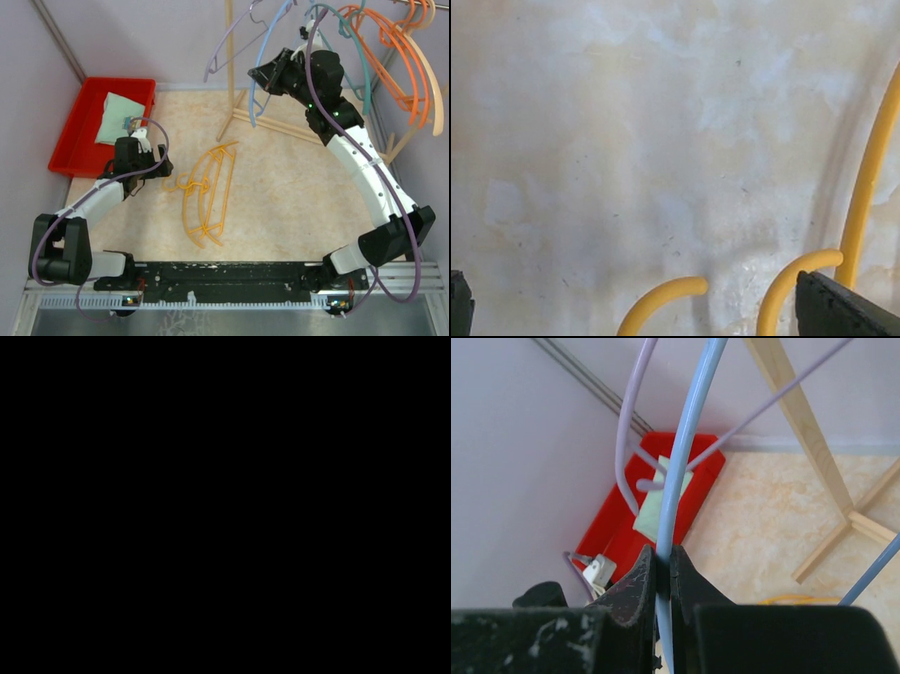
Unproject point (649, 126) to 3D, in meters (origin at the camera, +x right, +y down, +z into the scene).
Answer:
(-0.011, -0.016, 0.220)

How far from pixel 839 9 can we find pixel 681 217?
11.2 cm

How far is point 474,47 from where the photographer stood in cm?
20.3

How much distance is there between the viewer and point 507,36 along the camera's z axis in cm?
20.7

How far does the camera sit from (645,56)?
0.727 feet

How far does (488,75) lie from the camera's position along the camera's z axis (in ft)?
0.669

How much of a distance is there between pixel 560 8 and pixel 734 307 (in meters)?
0.135

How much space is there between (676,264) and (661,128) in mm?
54

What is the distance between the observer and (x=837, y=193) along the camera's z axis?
24.2 cm

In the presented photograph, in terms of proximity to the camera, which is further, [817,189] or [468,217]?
[817,189]

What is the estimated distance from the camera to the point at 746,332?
226 mm

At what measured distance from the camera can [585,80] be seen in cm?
21.4

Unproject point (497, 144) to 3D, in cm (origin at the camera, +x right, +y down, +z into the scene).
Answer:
(-6.6, -0.9, 20.3)

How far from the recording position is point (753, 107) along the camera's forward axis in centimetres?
23.3

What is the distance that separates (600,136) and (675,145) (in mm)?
30

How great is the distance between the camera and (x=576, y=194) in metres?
0.210

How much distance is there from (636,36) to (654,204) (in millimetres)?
66

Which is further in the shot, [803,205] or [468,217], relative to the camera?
[803,205]

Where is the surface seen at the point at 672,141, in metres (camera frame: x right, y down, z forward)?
(-0.002, -0.010, 0.223)

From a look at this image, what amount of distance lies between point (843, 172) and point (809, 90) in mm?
38

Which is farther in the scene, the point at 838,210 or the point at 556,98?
the point at 838,210
